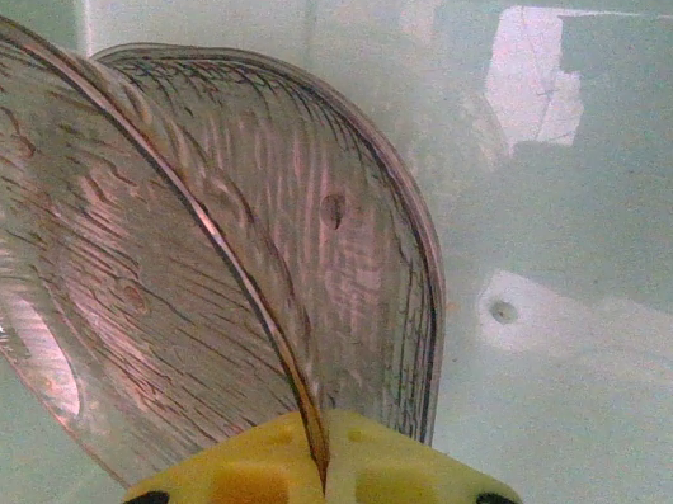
What is the depth value of the bin floor located at 587,364? I need it in m.
About 0.127 m.
I'm trying to figure out how much farther back the surface at 533,409 is than the surface at 14,89. Any idea? I need it in m.
About 0.026 m.
Find the distance between the smoky brown translucent plate located at 169,250 and the camera. I need it in m.
About 0.120 m.
